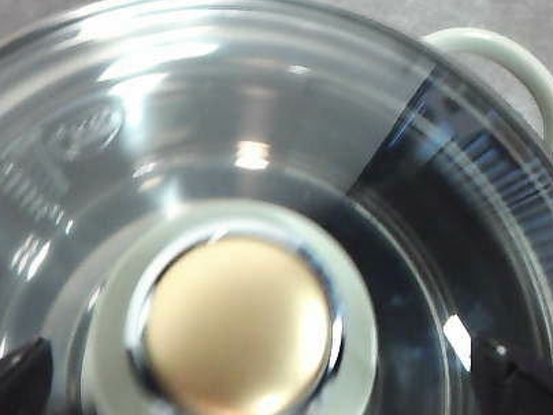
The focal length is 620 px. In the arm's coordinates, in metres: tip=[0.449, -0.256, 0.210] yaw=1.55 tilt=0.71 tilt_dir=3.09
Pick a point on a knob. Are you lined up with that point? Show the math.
Knob: at (240, 367)
Going straight down, the gripper lands at: (261, 355)
Error right in the image ≈ -0.005 m
Error up in the image ≈ -0.004 m
Image right, in the arm's axes = (cos(yaw), sin(yaw)) = (cos(1.55), sin(1.55)) = (0.021, 1.000)
Image up, in the arm's axes = (-sin(yaw), cos(yaw)) = (-1.000, 0.021)
Move = error right × image right + error up × image up = -0.005 × (0.021, 1.000) + (-0.004) × (-1.000, 0.021) = (0.004, -0.005) m
Target = tip + move = (0.449, -0.256) + (0.004, -0.005) = (0.453, -0.261) m
Distance to move = √(0.004² + (-0.005)²) = 0.006 m
Lined up (within 0.02 m)? 0.006 < 0.02, so yes
